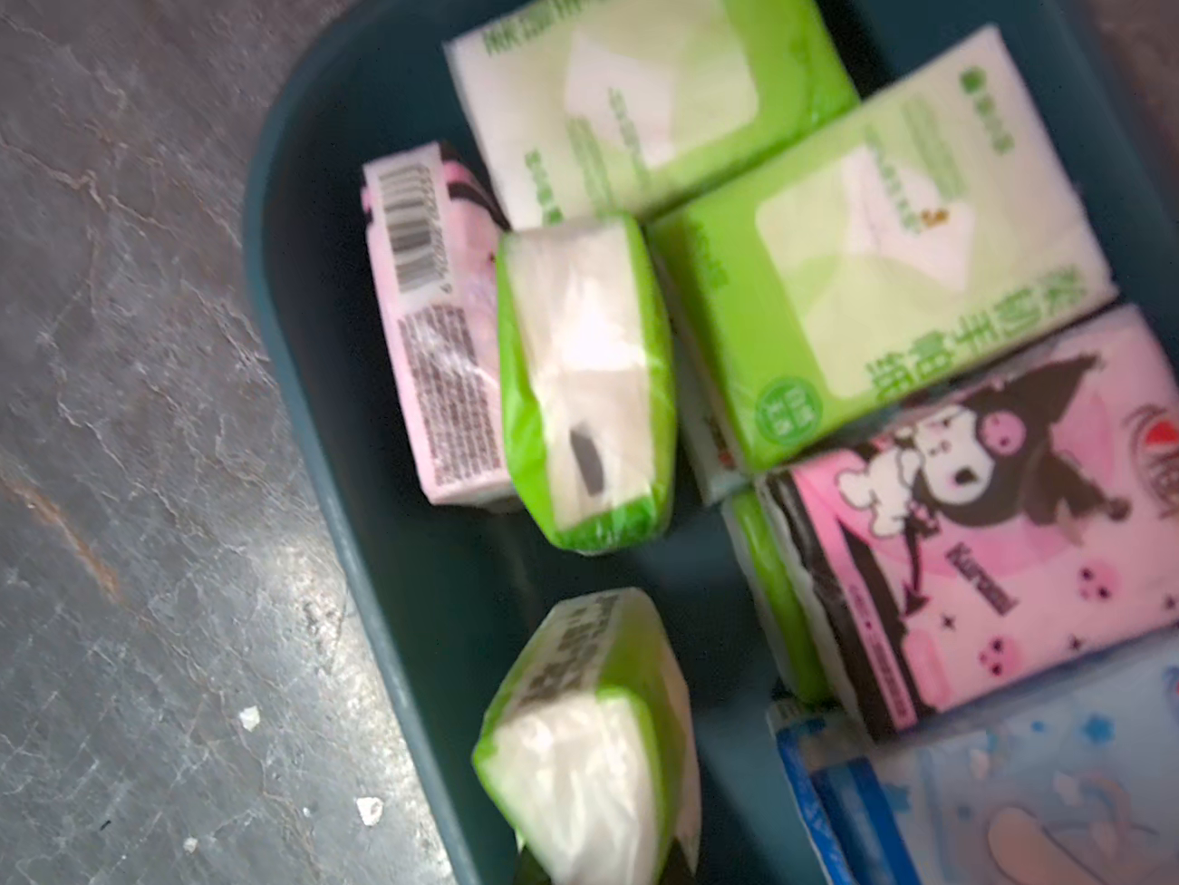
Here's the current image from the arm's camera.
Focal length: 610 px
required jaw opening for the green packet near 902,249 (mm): 50
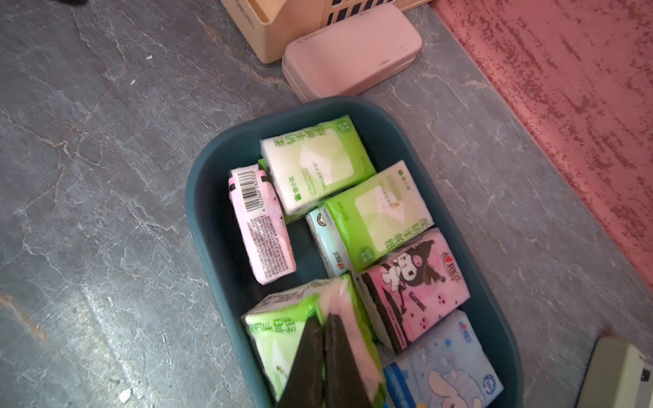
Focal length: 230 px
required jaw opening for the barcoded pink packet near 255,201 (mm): 28
